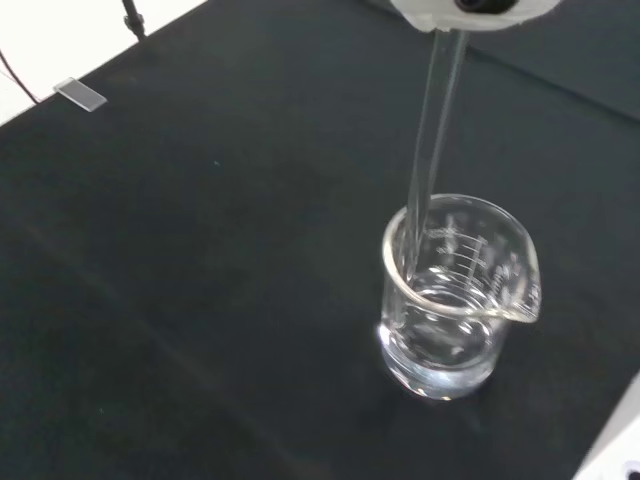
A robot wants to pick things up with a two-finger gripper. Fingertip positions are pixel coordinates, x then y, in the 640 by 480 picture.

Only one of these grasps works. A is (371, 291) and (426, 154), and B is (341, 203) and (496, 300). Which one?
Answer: A

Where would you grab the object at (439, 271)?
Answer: [[394, 168], [571, 225]]

